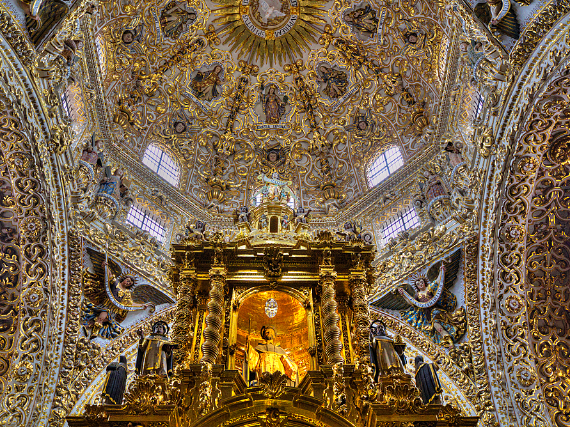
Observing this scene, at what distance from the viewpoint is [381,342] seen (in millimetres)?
12086

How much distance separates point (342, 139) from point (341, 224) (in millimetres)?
4821

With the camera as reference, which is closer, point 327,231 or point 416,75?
point 327,231

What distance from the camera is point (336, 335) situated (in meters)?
11.1

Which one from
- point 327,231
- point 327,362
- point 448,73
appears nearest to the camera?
point 327,362

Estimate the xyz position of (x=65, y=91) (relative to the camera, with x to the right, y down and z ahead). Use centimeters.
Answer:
(-715, -397, 1592)

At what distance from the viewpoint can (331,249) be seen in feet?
43.9

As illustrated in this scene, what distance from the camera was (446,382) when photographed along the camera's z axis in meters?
14.2

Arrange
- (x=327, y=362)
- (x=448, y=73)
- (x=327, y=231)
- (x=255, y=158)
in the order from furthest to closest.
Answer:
1. (x=255, y=158)
2. (x=448, y=73)
3. (x=327, y=231)
4. (x=327, y=362)

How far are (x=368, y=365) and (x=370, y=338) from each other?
4.24ft

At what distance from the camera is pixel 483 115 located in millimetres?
15586

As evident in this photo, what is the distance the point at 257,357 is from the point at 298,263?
9.33 ft

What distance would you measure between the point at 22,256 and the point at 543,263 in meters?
14.7

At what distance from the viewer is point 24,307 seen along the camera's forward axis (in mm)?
13583

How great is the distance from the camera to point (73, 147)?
51.8 feet

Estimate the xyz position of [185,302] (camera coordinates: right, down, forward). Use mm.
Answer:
(-2509, 2227, 12356)

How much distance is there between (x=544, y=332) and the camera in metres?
13.9

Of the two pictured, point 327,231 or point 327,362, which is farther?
point 327,231

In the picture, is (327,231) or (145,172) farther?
(145,172)

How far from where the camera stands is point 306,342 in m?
11.8

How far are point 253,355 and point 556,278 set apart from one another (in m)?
8.83

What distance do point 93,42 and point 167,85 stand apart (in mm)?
5255

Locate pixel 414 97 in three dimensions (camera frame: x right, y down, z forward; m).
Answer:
(5.65, -5.08, 21.82)
